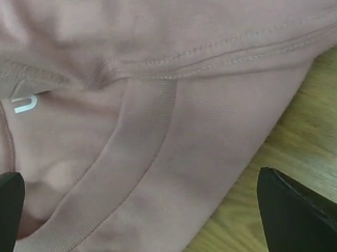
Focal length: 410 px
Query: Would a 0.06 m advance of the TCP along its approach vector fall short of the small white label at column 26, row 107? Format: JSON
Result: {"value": false}
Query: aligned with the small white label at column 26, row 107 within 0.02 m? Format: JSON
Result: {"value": false}
